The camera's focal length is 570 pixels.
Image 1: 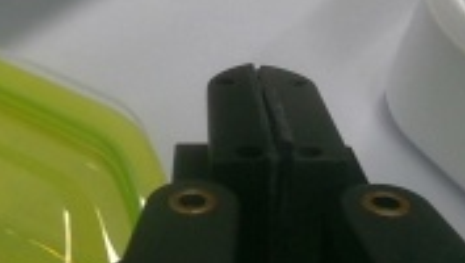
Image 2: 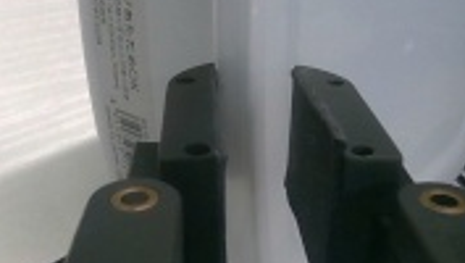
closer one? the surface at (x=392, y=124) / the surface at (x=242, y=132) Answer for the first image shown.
the surface at (x=242, y=132)
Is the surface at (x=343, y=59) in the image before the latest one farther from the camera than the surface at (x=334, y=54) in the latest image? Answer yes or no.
yes
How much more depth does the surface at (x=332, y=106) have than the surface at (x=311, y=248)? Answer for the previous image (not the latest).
roughly 11.8 cm
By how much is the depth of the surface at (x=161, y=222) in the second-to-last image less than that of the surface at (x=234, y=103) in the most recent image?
4.7 cm
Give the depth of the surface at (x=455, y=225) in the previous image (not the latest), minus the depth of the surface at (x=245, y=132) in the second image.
6.2 cm
